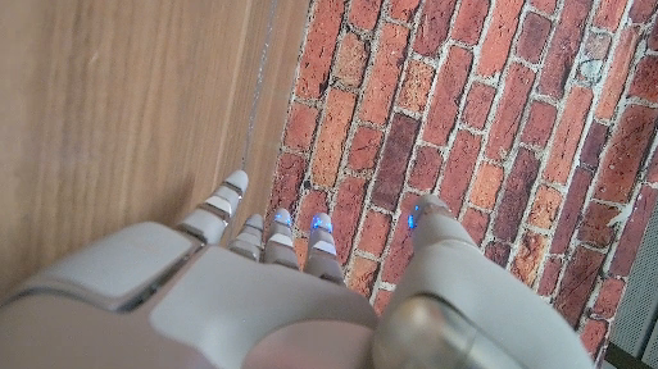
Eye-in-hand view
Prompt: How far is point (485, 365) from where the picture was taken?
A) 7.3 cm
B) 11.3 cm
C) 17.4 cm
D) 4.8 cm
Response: D

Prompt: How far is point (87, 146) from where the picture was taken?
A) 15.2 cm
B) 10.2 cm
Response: B

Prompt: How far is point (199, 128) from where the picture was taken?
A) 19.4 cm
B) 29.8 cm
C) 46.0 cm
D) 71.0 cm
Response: A

